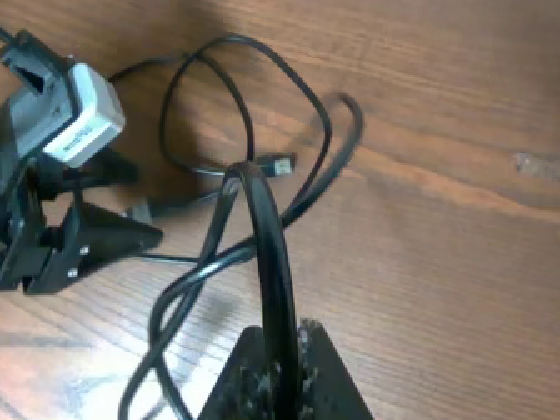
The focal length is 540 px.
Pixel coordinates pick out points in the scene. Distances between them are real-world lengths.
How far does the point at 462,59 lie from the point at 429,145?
72 mm

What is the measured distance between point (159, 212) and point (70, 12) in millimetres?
194

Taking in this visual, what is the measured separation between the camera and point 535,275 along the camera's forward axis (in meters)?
0.380

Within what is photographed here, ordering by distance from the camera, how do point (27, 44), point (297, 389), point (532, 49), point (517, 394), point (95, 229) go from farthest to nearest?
point (532, 49)
point (517, 394)
point (95, 229)
point (27, 44)
point (297, 389)

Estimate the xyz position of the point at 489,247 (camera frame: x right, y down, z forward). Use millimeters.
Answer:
(148, 26, 387)

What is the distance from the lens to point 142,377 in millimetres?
407

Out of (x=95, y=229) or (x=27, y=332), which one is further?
(x=27, y=332)

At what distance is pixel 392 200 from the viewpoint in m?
0.399

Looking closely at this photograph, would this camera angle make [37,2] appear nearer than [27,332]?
No

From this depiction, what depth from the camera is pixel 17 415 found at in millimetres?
419

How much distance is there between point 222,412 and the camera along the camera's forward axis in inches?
2.56

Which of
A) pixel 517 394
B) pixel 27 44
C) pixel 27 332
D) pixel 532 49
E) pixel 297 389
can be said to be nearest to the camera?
pixel 297 389

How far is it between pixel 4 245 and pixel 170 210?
140 mm

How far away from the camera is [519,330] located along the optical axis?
37.8 centimetres

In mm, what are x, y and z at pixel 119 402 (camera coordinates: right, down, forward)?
(-121, 144, 409)

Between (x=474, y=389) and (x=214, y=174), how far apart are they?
241 millimetres

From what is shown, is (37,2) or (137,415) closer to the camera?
(137,415)

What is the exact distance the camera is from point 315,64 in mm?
418

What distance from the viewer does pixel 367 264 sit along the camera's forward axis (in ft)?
1.301

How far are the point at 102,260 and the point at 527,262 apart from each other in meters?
0.289

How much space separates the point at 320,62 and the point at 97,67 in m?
0.186

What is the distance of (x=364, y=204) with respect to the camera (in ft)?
1.317

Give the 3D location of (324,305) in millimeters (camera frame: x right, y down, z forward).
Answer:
(32, 69, 397)
